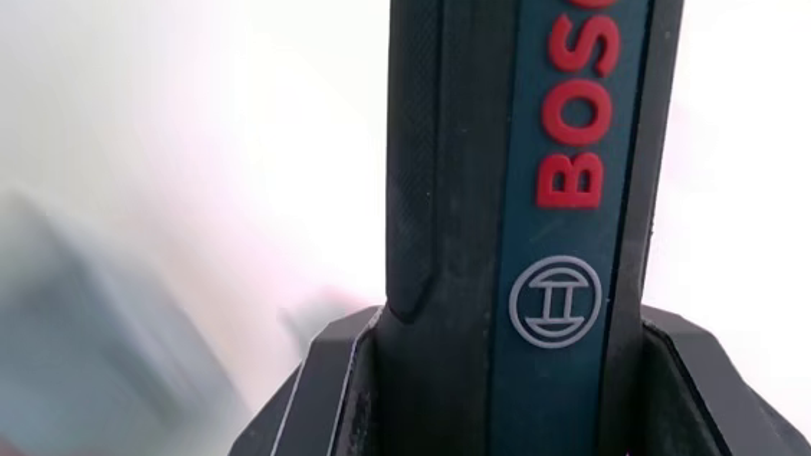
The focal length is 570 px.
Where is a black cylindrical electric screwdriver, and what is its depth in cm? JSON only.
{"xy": [532, 46], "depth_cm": 5.9}
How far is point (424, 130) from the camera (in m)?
0.064
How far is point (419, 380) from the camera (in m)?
0.072
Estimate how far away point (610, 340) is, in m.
0.070
